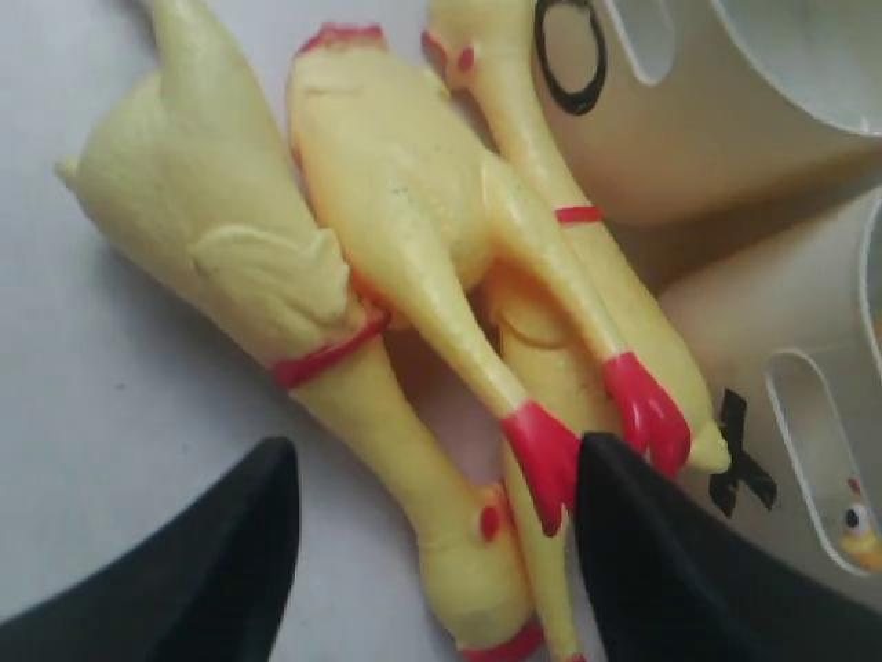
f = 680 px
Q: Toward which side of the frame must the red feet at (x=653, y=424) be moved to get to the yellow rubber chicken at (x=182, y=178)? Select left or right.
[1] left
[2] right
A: 1
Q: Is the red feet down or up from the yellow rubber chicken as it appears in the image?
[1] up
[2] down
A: 2
